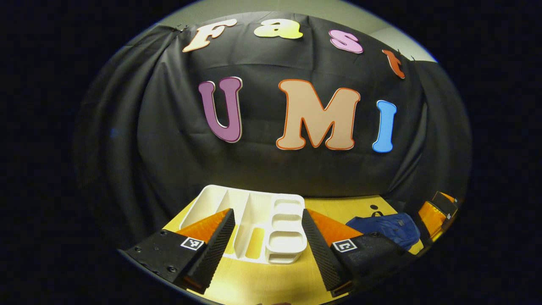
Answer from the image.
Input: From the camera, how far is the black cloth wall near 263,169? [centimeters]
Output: 61.3 cm.
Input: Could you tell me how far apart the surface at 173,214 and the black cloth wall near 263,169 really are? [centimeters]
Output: 71.1 cm.
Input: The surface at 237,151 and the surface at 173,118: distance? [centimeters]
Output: 39.6 cm.
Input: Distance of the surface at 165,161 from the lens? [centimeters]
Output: 56.2 cm.
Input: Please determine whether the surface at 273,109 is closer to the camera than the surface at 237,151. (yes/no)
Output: Yes.
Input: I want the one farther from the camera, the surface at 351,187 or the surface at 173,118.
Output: The surface at 351,187.
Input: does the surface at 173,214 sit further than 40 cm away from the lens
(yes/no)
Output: Yes.
